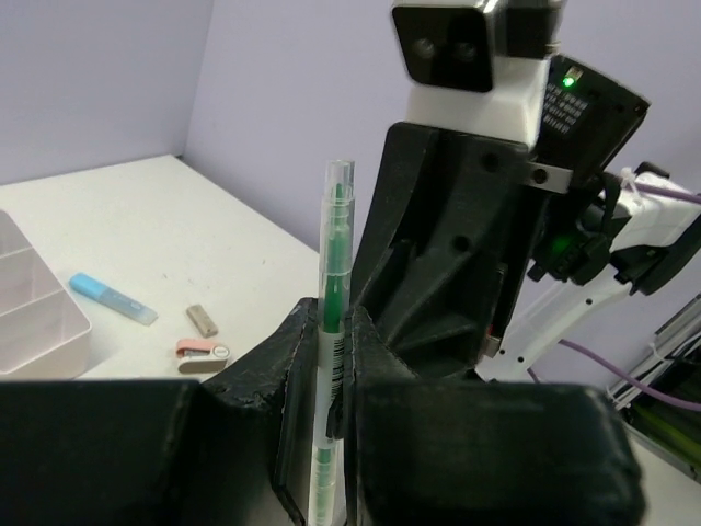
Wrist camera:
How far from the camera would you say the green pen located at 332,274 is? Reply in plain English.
In this image, the depth of the green pen located at 332,274 is roughly 12.7 cm.
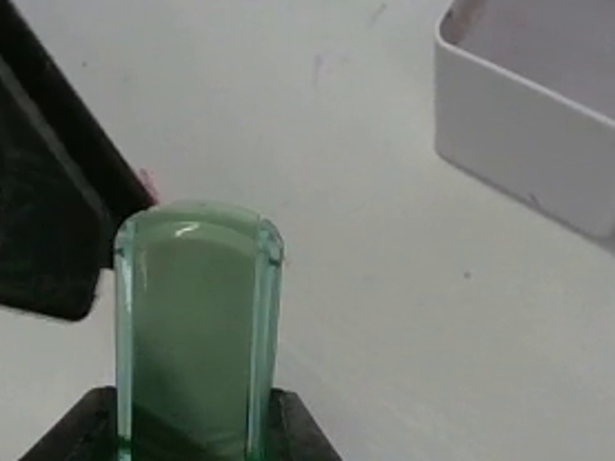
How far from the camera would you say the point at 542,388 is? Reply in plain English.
In this image, the depth of the point at 542,388 is roughly 34.0 cm.
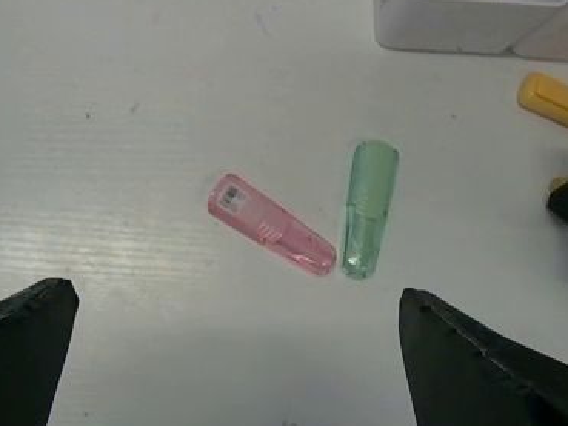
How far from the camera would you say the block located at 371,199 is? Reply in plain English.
In this image, the depth of the block located at 371,199 is roughly 37.3 cm.
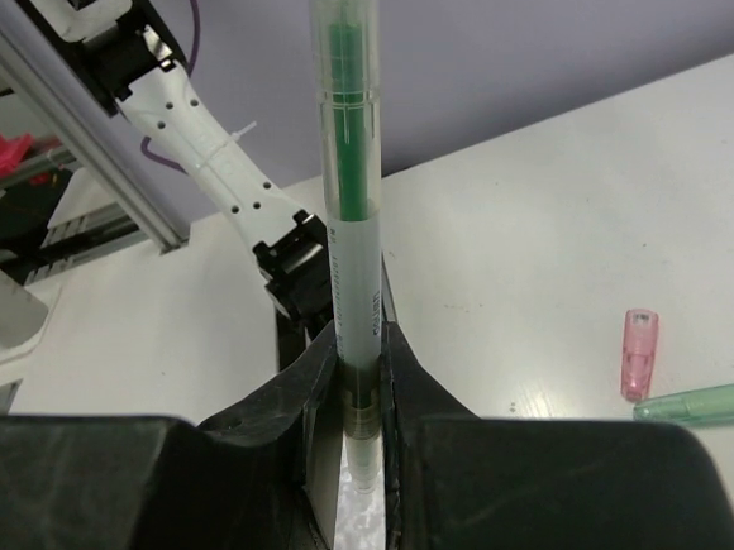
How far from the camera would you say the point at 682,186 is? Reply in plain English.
In this image, the depth of the point at 682,186 is roughly 52.4 cm.
